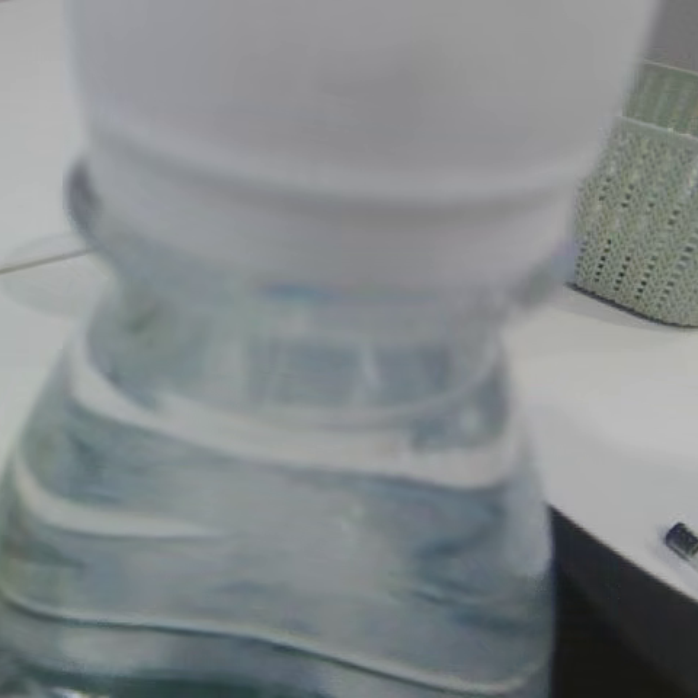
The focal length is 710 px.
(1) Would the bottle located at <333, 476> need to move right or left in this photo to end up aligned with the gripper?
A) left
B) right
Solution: A)
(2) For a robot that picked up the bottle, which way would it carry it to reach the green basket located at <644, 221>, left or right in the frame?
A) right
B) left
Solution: A)
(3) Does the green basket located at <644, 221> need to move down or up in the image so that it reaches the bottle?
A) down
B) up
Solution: A)
